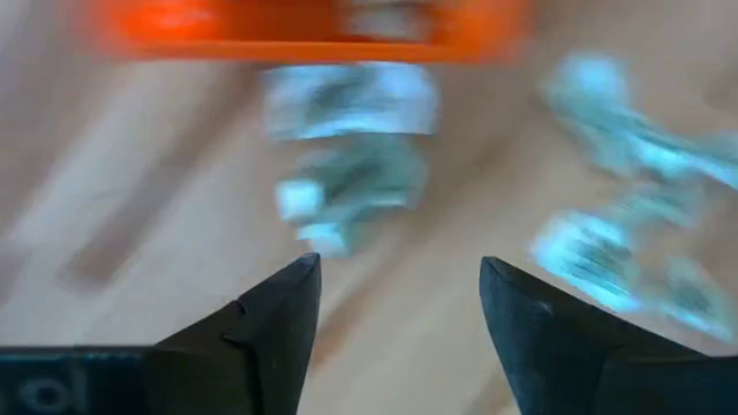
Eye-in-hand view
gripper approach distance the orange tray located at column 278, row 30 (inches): 2.3
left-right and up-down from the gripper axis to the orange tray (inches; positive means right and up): (-1.8, 2.8)
